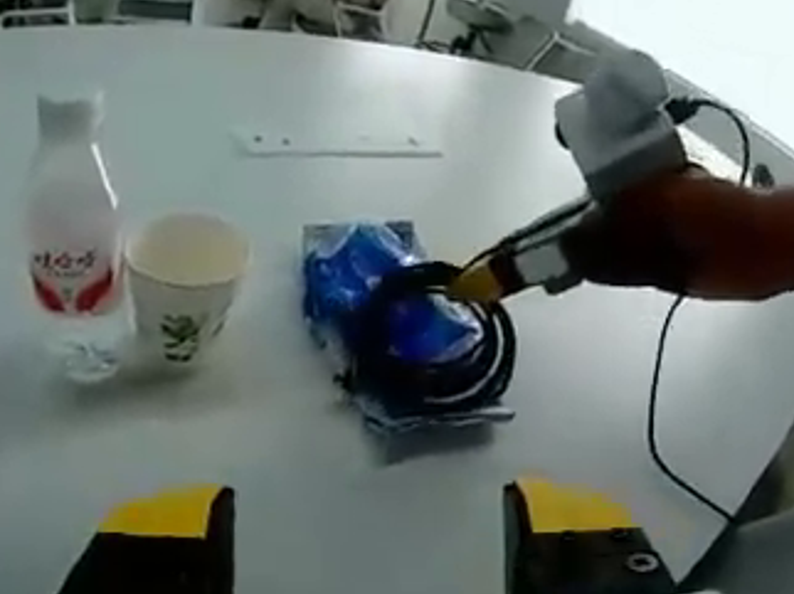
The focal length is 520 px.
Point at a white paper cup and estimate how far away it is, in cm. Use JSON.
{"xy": [188, 260], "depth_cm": 31.0}
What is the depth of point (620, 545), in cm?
7.8
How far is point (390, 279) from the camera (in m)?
0.348
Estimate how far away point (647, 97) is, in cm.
24.4
